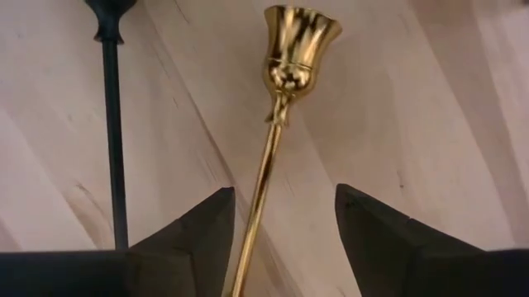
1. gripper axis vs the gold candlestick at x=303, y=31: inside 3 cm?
no
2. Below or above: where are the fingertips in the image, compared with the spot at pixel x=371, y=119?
In the image, the fingertips are below the spot at pixel x=371, y=119.
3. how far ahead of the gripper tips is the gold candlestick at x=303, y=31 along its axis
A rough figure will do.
That'd be 0.02 m.
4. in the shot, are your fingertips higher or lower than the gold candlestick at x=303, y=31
The fingertips are lower in the shot.
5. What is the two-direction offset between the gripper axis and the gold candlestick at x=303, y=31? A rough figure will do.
Move 0.01 m to the right and 0.06 m up.
